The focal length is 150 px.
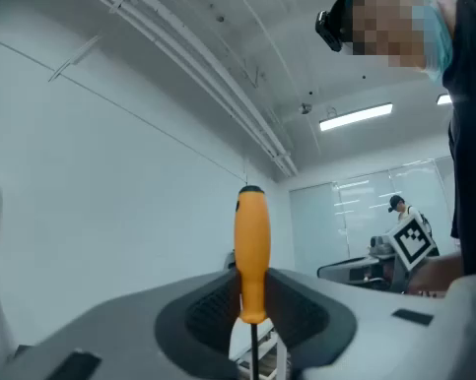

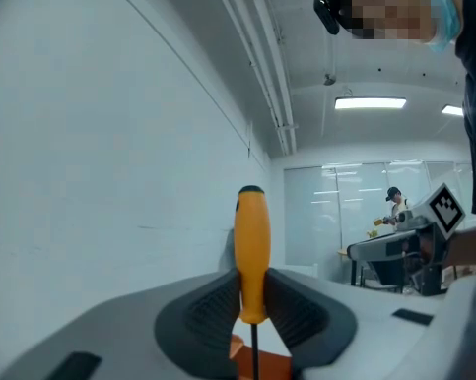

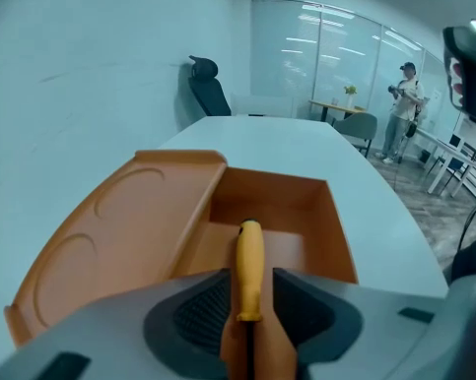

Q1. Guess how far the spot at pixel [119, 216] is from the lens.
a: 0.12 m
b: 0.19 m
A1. a

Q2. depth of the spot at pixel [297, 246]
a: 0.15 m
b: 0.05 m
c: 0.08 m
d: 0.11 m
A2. a

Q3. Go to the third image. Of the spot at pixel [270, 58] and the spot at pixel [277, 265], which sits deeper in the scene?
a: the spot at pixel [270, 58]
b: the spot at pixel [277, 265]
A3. a

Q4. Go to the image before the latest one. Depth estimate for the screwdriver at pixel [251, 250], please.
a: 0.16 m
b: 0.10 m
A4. b

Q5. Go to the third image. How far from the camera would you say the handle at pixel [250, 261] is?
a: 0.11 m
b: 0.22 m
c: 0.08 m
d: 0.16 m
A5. a

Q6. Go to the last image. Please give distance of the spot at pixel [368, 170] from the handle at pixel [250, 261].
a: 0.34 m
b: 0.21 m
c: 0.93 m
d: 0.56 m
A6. a

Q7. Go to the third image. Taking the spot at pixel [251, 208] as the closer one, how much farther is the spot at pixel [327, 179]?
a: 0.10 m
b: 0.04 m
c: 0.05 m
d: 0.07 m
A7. c

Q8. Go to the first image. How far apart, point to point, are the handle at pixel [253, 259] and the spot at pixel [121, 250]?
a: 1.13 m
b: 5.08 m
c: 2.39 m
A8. a

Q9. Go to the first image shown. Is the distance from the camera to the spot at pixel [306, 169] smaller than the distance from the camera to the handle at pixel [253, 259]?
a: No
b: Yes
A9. a

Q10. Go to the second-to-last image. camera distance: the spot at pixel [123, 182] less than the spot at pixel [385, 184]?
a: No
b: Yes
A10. b

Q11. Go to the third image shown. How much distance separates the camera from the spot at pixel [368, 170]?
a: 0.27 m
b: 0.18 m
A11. a

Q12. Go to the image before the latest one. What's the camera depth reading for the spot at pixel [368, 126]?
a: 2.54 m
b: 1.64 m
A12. a

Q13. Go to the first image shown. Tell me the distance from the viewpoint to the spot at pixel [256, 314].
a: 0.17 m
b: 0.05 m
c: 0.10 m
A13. c

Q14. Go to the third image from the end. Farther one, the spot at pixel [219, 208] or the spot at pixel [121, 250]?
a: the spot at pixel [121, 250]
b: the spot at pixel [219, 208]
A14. b

